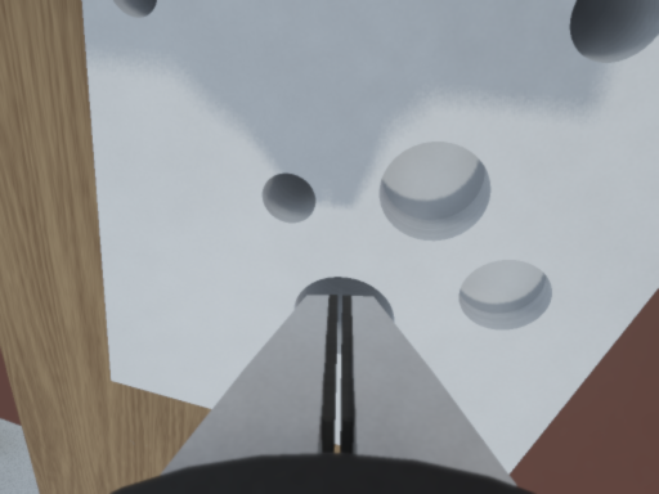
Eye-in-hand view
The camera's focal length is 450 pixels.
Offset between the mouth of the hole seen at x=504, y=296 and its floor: 0.7 centimetres
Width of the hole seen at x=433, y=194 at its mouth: 2.4 centimetres
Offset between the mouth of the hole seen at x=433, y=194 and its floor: 1.0 centimetres
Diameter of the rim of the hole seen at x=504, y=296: 2.2 centimetres
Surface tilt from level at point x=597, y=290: 0°
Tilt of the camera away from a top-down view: 33°
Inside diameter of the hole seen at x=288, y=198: 1.3 centimetres
